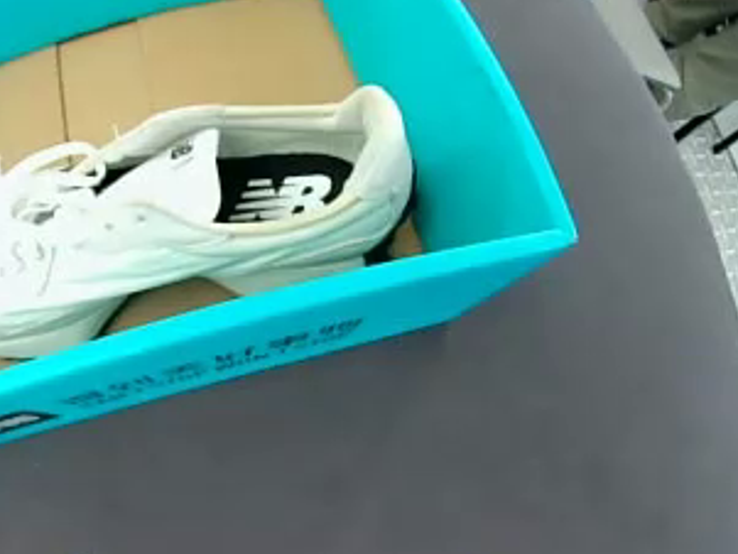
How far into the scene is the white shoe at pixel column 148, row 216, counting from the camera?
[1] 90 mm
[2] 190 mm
2
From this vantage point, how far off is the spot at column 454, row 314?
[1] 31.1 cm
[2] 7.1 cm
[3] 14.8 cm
1
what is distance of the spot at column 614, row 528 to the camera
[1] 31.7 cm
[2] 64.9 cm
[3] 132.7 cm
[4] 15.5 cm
1
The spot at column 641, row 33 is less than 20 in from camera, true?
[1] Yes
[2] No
2
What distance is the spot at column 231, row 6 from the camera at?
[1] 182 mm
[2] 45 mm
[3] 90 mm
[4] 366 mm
4
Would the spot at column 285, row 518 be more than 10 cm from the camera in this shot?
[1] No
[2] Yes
2
